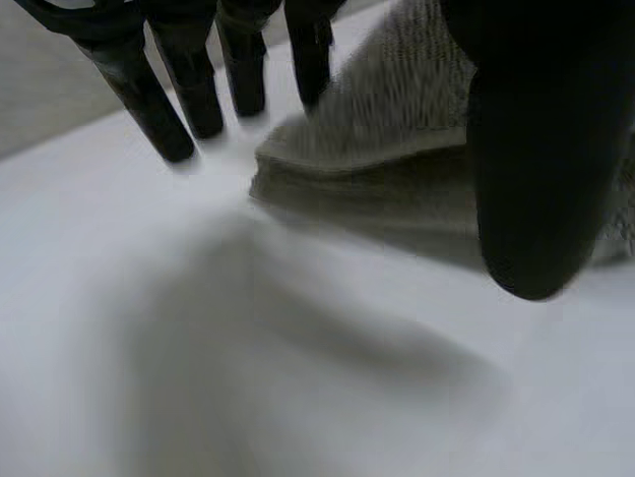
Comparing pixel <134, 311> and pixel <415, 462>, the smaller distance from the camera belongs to pixel <415, 462>.
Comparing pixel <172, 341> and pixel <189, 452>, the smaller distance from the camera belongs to pixel <189, 452>.
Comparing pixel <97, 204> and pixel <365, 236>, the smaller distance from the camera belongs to pixel <365, 236>.
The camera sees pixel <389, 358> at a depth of 0.231 metres.
